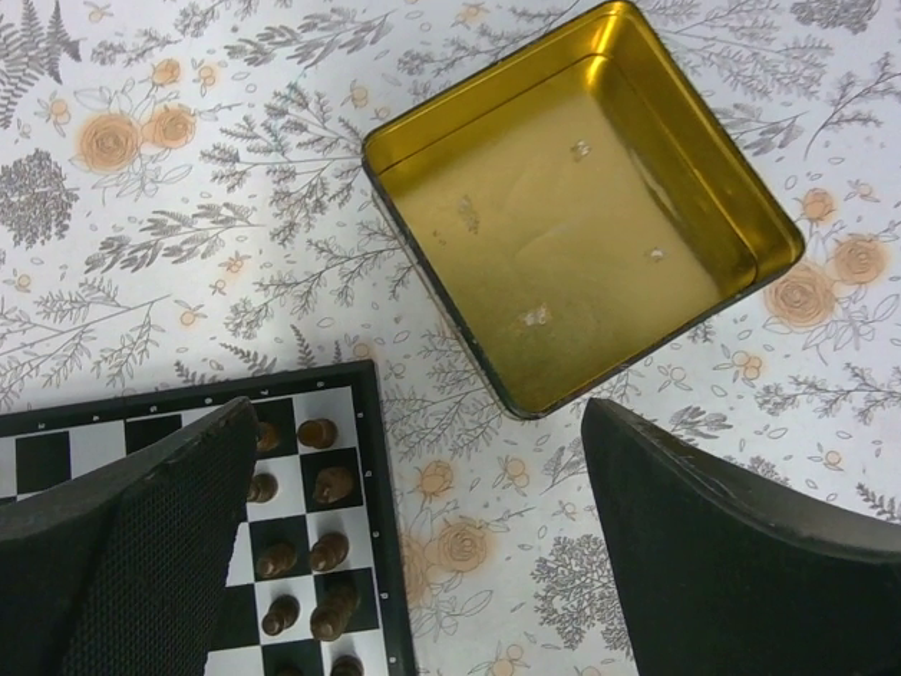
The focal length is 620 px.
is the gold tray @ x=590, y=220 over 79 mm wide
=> Yes
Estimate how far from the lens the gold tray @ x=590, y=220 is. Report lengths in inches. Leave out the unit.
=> 14.2
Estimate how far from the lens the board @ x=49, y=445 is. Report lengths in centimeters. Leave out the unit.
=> 34.2
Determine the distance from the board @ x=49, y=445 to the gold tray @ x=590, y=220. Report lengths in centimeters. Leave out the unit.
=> 33.2
